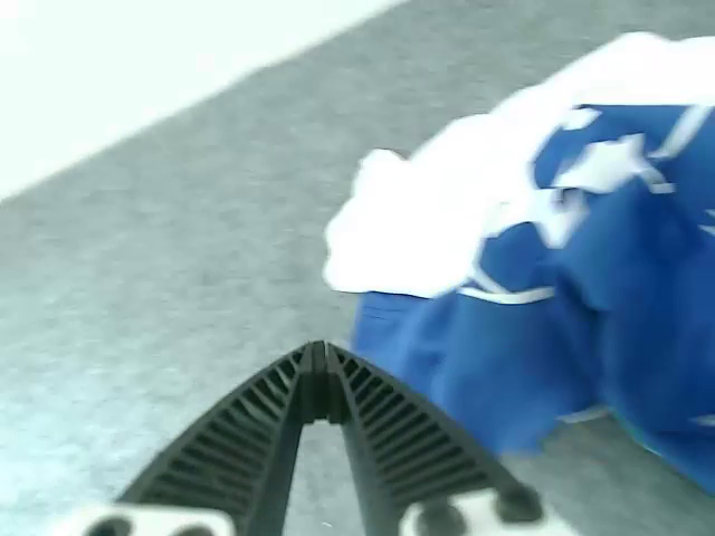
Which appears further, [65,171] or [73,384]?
[65,171]

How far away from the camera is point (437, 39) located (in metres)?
0.391

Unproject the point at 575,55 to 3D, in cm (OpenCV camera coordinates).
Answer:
(14.9, -14.4, 34.1)

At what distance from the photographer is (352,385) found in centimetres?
11.2

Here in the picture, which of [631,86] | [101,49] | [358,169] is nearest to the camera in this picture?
[631,86]

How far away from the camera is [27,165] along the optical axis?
1.651 feet

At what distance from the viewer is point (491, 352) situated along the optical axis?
9.22 inches

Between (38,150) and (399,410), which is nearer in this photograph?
(399,410)

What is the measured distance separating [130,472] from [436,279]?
247 millimetres

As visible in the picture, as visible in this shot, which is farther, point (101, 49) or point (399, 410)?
point (101, 49)

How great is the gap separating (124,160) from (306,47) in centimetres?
20.0

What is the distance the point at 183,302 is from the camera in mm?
386

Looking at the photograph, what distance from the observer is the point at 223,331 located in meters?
0.362

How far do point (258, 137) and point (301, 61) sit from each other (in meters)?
0.079

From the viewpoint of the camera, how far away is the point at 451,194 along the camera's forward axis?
13.22 inches

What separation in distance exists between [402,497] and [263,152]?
1.210 feet

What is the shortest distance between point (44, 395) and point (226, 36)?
1.086 feet

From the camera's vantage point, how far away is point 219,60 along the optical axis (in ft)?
1.479

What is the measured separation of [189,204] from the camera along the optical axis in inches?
16.65

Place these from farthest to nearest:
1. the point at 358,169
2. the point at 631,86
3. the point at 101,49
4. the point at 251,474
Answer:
1. the point at 101,49
2. the point at 358,169
3. the point at 631,86
4. the point at 251,474

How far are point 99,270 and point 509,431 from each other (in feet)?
1.167

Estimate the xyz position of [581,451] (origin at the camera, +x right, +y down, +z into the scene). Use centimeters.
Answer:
(11.5, 9.2, 25.6)

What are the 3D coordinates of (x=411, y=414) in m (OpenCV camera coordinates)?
(0.011, 0.029, 0.099)
